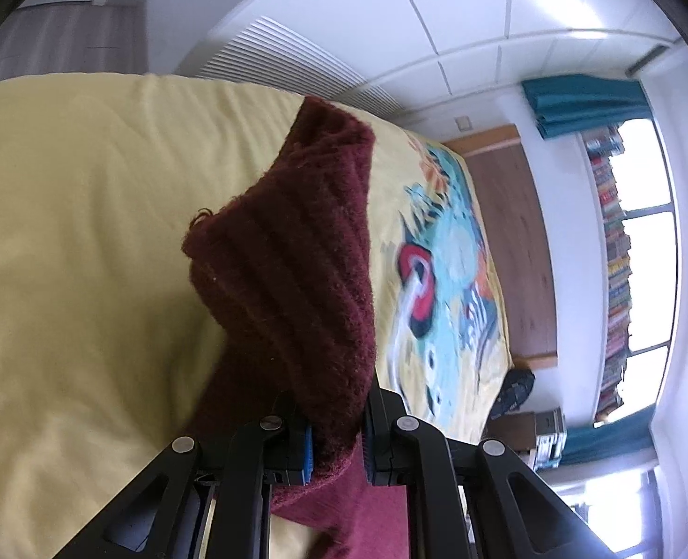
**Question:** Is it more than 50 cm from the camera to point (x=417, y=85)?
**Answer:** yes

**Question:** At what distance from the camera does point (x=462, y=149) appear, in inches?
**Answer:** 57.1 in

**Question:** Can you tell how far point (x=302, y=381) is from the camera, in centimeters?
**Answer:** 8.0 cm

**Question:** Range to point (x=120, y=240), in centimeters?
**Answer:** 10.5 cm

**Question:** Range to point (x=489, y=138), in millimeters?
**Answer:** 1365 mm

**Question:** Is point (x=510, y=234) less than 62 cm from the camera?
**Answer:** no

